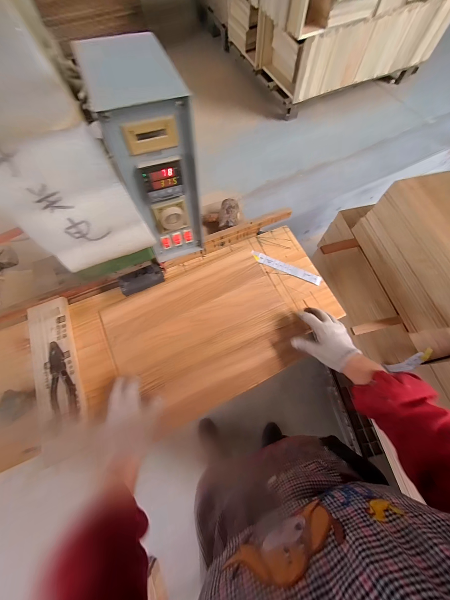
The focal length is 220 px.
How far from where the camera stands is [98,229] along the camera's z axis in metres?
0.263

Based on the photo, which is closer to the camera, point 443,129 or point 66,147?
point 66,147

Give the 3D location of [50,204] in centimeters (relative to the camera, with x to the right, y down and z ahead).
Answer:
(-18.1, -9.9, 22.5)

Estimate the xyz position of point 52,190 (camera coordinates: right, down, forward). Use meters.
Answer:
(-0.169, -0.108, 0.212)

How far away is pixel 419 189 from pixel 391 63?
1590 millimetres

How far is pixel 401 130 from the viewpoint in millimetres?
1375

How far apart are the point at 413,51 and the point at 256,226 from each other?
6.552 ft

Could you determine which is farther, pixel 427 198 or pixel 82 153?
pixel 427 198

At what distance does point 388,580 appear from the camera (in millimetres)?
162

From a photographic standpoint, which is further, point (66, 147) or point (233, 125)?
point (233, 125)

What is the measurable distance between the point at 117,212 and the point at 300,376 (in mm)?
1328

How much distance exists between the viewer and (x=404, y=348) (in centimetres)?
73.1

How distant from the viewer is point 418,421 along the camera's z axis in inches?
12.27

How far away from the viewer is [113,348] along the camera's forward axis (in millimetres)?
516

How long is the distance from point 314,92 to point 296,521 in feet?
6.572

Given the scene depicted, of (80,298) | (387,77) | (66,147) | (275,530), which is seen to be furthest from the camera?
(387,77)

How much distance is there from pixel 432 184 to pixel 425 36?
65.76 inches

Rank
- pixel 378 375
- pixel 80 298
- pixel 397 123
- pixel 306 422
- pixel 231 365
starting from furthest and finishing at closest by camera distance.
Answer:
1. pixel 397 123
2. pixel 306 422
3. pixel 80 298
4. pixel 231 365
5. pixel 378 375

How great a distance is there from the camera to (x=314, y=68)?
126.7 cm

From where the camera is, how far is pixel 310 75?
4.236 feet

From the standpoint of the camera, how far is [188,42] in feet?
6.072

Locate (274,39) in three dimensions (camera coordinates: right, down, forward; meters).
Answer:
(0.314, -1.647, 1.369)

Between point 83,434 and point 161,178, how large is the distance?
52.9 centimetres
